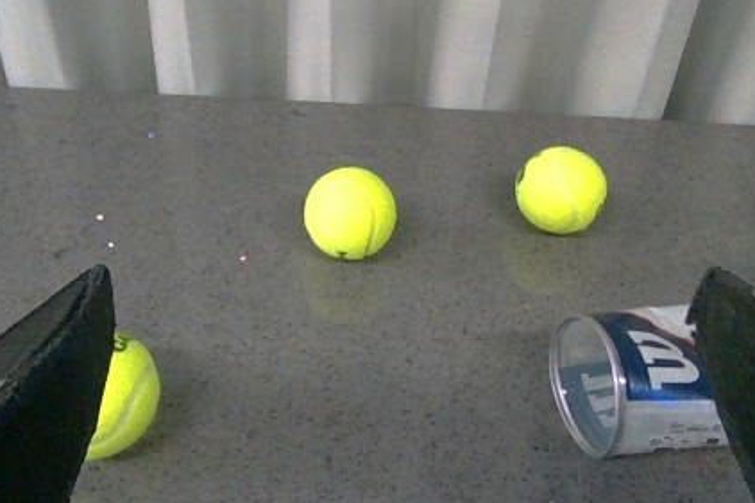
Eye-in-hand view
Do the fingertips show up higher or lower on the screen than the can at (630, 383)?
higher
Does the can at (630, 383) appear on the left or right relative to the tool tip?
right
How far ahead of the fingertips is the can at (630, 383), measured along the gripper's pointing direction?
6.8 in
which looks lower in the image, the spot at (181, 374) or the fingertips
the spot at (181, 374)
